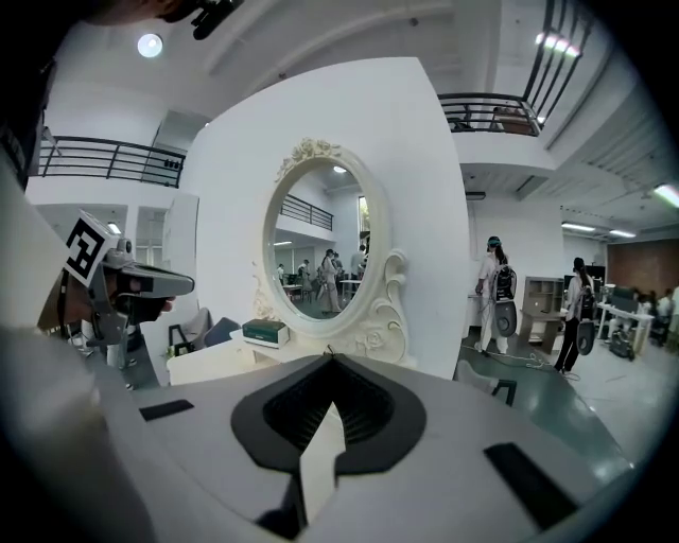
### The spot at pixel [285, 267] and the spot at pixel [378, 294]: which is further from the camera?
a) the spot at pixel [378, 294]
b) the spot at pixel [285, 267]
b

### What depth would a depth sensor at the camera report for the spot at pixel [315, 315]?
a) 0.569 meters
b) 1.207 meters
c) 0.829 meters
a

### what is distance of the spot at pixel [321, 146] to the camera
a) 0.231 meters
b) 0.448 meters
c) 0.119 meters
d) 0.871 meters
b

### Please give distance of the spot at pixel [310, 256] from the spot at pixel [285, 267].
a) 0.267 meters
b) 0.530 meters
c) 1.055 meters
d) 0.134 meters
d

